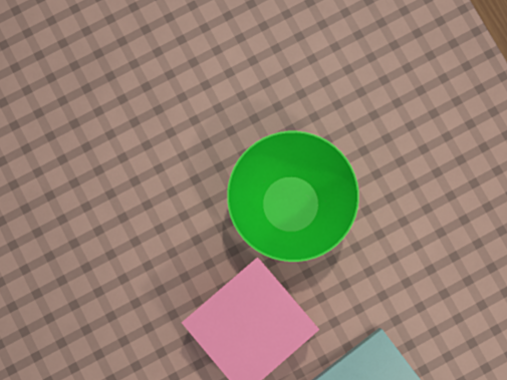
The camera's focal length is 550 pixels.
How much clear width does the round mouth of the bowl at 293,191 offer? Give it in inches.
around 4 inches
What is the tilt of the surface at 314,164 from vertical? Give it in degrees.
around 30 degrees
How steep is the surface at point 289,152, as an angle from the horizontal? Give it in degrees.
around 62 degrees
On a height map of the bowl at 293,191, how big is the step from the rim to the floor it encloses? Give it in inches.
around 2 inches
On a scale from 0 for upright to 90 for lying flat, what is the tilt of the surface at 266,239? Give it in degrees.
around 29 degrees
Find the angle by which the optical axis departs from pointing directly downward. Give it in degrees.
around 9 degrees
